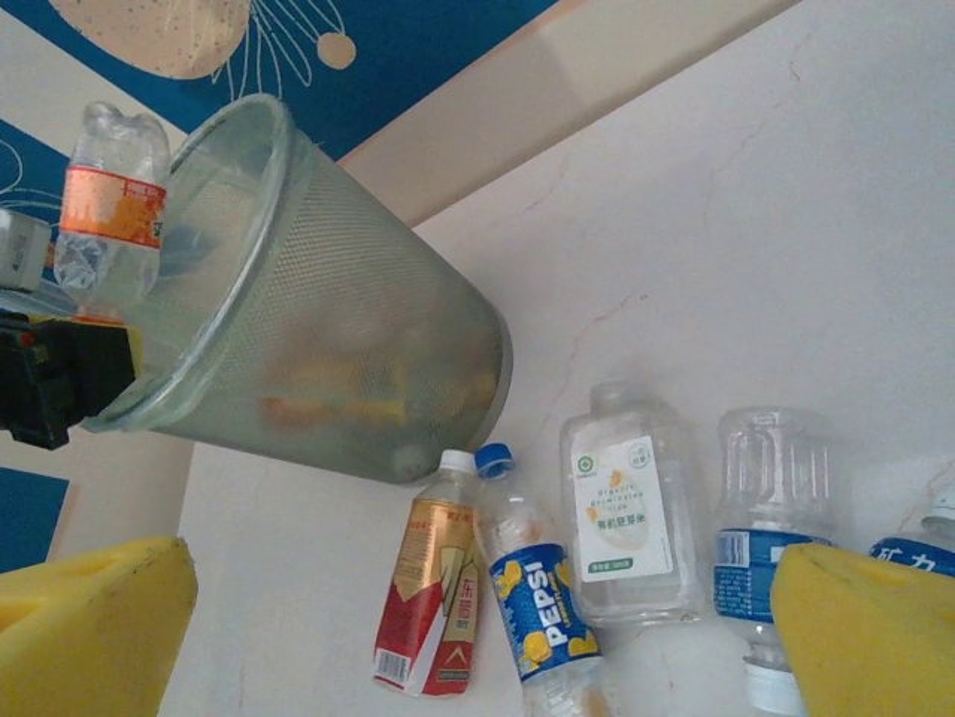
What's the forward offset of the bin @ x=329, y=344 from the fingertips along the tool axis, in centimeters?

27.3

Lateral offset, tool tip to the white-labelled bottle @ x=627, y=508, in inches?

3.7 right

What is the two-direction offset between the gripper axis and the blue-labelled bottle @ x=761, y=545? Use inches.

5.9 right, 6.2 down

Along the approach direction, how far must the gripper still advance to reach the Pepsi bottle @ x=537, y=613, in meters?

0.196

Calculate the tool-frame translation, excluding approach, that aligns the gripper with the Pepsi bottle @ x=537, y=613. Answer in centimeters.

3.8 right, 24.5 down

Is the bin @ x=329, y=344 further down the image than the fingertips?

No

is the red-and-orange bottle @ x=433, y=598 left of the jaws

Yes

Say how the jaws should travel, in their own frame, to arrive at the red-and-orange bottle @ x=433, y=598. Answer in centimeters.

3.4 left, 28.0 down, 23.7 forward

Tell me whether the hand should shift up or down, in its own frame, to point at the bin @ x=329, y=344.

down

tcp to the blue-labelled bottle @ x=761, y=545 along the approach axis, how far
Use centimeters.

16.6

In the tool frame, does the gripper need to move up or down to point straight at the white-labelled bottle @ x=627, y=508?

down

